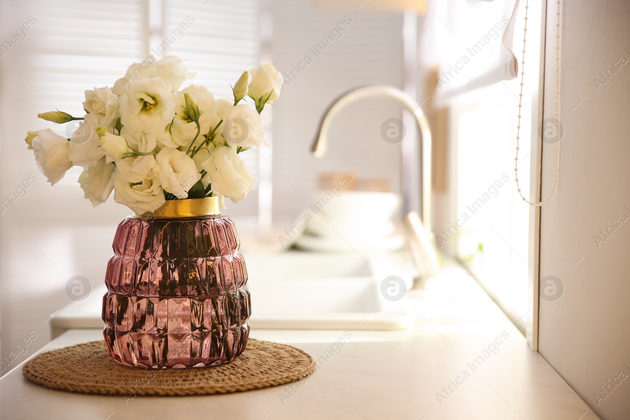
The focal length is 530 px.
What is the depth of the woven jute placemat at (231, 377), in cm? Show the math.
Endpoints: (21, 369), (316, 366)
Physical size ~ 37.1 cm
Size in pixels = sqrt((316 - 21)**2 + (369 - 366)**2) = 295 px
Depth = focal length * physical size / size in pixels = 530 * 37.1 / 295 = 66.7 cm
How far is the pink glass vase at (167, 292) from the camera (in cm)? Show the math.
Endpoints: (176, 200), (176, 368)
Physical size ~ 21.3 cm
Size in pixels = 368 - 200 = 168 px
Depth = focal length * physical size / size in pixels = 530 * 21.3 / 168 = 67.2 cm
